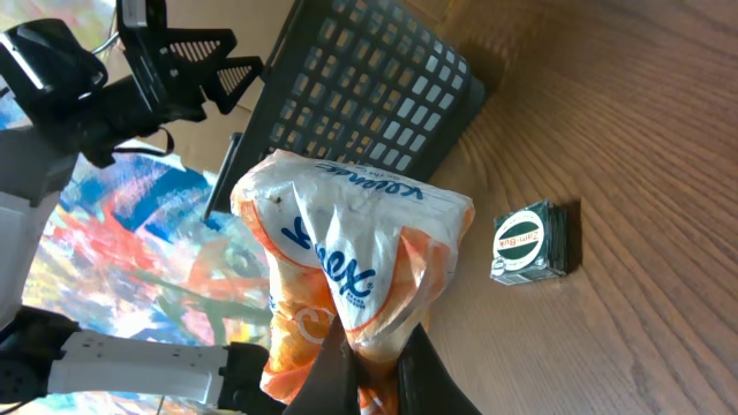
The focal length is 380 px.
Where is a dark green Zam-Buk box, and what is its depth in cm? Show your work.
Position in the image: (528, 258)
Opposite edges: (529, 206), (529, 281)
Size in the image = 281 − 206 = 75 px
Real size ≈ 6.5 cm
Distance from the camera = focal length × real size / size in the image = 380 × 6.5 / 75 = 32.9 cm
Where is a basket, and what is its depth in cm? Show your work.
Position in the image: (370, 103)
Opposite edges: (264, 88), (438, 162)
Size in the image = √((438 − 264)² + (162 − 88)²) = 189 px
Real size ≈ 26.7 cm
Distance from the camera = focal length × real size / size in the image = 380 × 26.7 / 189 = 53.7 cm
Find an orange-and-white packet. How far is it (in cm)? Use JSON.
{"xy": [358, 228], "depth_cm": 7.7}
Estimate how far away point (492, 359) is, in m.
0.333
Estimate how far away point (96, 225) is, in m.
1.062
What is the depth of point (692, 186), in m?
0.243
